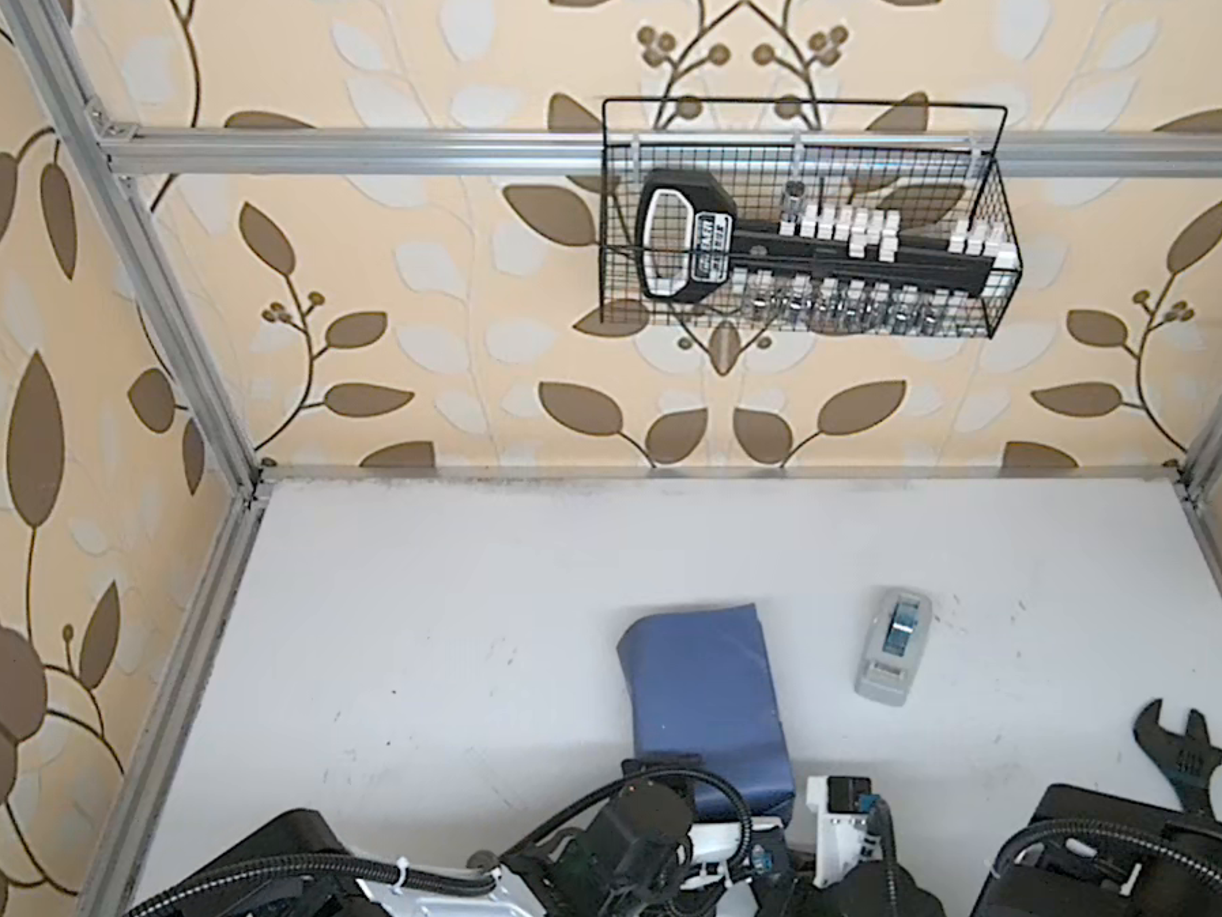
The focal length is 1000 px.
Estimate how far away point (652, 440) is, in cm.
123.5
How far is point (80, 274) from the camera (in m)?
0.936
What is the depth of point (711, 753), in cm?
91.7
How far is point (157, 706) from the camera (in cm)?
108.6
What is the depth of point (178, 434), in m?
1.148
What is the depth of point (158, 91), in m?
0.912
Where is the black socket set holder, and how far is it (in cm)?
(693, 246), 85.9 cm
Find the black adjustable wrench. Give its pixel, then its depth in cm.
(1187, 761), 96.7 cm
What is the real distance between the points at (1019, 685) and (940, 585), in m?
0.137
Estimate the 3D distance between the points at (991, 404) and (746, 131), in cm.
45.6
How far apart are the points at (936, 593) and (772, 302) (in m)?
0.392
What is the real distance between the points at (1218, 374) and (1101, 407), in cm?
12.8
